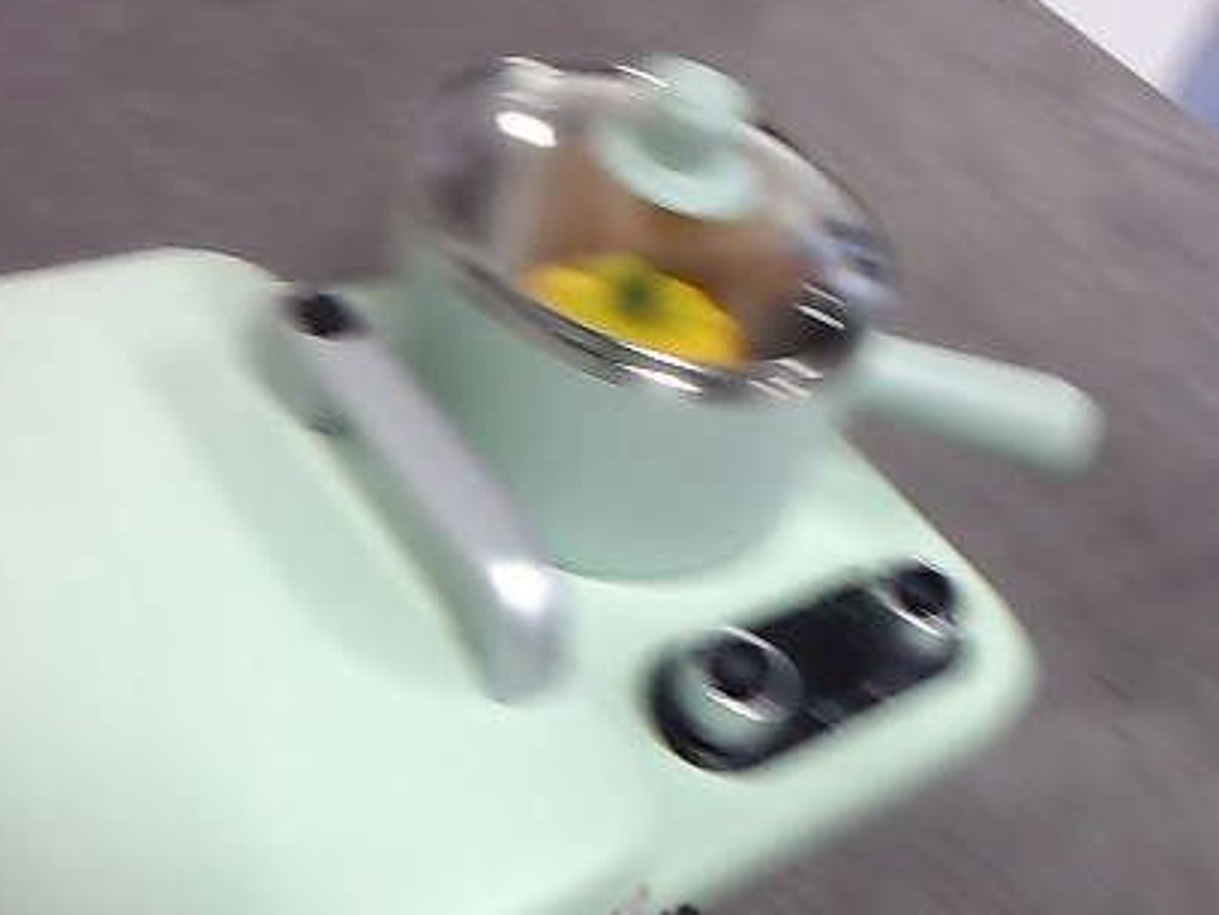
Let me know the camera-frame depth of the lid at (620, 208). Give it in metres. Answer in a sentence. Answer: From the lens, the lid at (620, 208) is about 0.436 m away.
